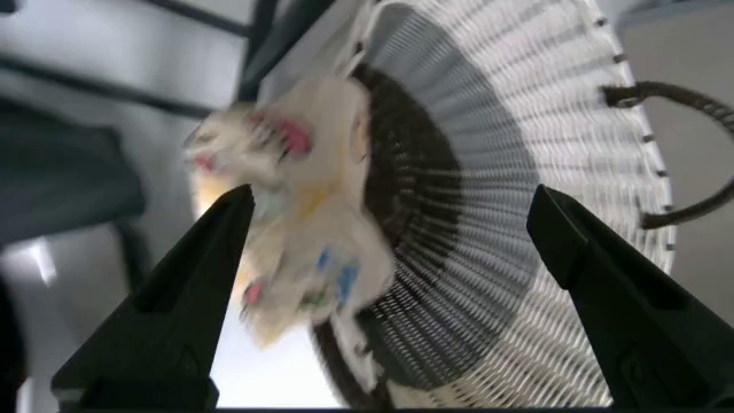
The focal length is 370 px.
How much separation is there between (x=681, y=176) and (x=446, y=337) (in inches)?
28.83

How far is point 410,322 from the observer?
24.20 inches

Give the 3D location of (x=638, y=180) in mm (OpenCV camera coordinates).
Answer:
(264, -24, 352)

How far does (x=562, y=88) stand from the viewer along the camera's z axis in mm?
350

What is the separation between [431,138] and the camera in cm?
61.4

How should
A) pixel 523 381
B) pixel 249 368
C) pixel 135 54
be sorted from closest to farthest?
pixel 523 381
pixel 135 54
pixel 249 368

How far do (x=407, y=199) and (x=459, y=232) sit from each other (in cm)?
14.1

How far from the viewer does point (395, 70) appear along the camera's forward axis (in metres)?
0.53

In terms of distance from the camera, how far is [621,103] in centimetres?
31.9

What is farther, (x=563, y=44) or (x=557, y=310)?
(x=557, y=310)

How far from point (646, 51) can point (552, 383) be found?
3.105ft

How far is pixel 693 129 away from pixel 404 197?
2.321 feet

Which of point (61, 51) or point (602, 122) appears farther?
point (61, 51)

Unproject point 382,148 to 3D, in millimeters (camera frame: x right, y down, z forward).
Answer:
(35, -107, 692)

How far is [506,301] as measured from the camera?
52.3cm

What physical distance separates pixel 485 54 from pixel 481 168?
0.21m

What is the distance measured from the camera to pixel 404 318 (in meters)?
0.62

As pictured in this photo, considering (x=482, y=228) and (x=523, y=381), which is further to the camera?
(x=482, y=228)

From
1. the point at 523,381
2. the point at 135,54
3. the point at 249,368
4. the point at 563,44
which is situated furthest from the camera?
the point at 249,368

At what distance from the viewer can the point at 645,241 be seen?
0.38 metres

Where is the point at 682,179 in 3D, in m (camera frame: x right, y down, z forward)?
(0.744, -0.061, 0.849)

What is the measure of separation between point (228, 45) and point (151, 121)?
170 mm

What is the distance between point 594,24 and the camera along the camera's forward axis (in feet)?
0.95
